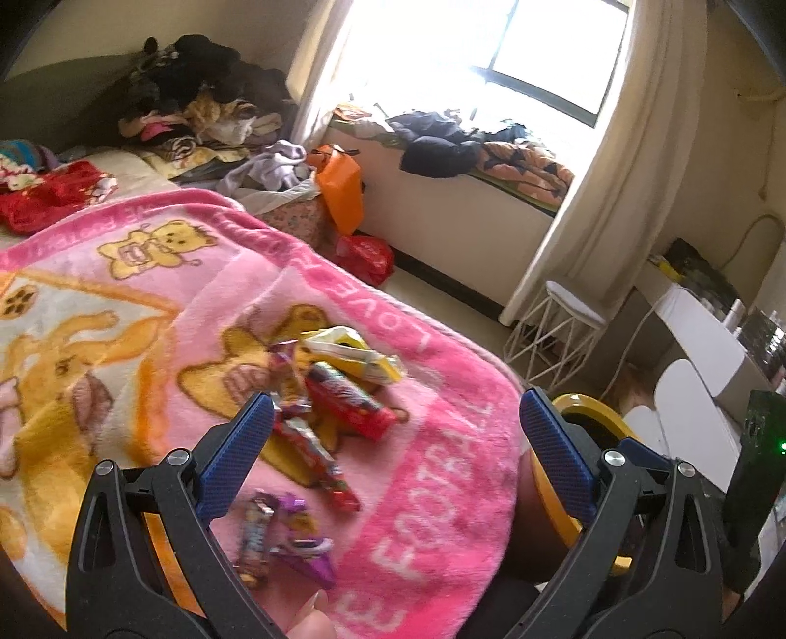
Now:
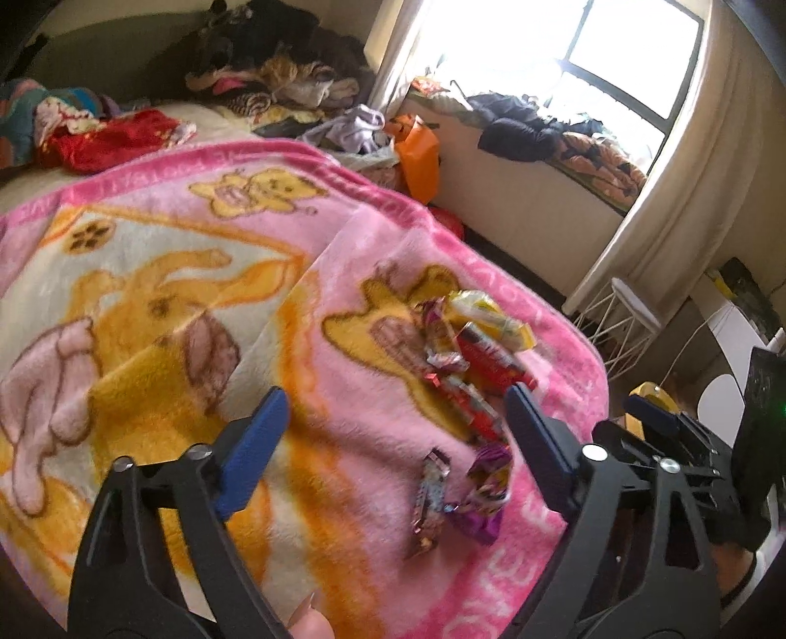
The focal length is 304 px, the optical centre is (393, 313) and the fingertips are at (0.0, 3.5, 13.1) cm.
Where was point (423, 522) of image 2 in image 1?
[243, 560]
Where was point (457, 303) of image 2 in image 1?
[312, 342]
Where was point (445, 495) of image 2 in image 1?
[266, 536]
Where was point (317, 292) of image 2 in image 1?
[172, 346]
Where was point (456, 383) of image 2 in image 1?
[295, 426]
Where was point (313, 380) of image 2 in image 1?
[162, 428]
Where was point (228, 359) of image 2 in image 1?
[105, 410]
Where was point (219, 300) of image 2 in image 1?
[102, 359]
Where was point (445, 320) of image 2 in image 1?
[293, 362]
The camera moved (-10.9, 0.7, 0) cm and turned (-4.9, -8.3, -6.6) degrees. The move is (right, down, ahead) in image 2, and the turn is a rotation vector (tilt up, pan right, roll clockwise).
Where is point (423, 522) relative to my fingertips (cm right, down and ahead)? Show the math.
In image 1: (243, 560)
Lens distortion: too large to triangulate
Depth ≈ 14.9 cm
Right of the camera ≈ 1.8 cm
Down from the camera ≈ 12.5 cm
Offset = (right, down, depth) - fingertips = (1.8, 12.5, 14.9) - (0.0, 3.5, 13.1) = (1.8, 9.0, 1.8) cm
Would the fingertips close on that exact spot? no
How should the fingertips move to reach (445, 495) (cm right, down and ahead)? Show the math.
In image 1: (266, 536)
Lens distortion: too large to triangulate
Depth ≈ 18.1 cm
Right of the camera ≈ 3.6 cm
Down from the camera ≈ 12.6 cm
Offset = (right, down, depth) - fingertips = (3.6, 12.6, 18.1) - (0.0, 3.5, 13.1) = (3.6, 9.1, 5.0) cm
Would the fingertips close on that exact spot? no
